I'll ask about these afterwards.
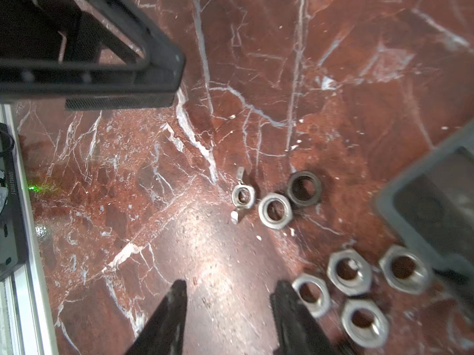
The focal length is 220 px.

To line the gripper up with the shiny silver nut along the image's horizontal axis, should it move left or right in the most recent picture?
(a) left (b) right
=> (b) right
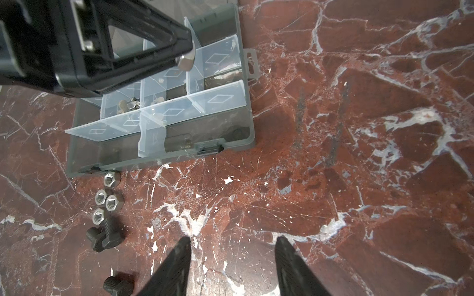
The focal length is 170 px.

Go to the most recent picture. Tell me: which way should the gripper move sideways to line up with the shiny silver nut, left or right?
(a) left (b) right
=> (a) left
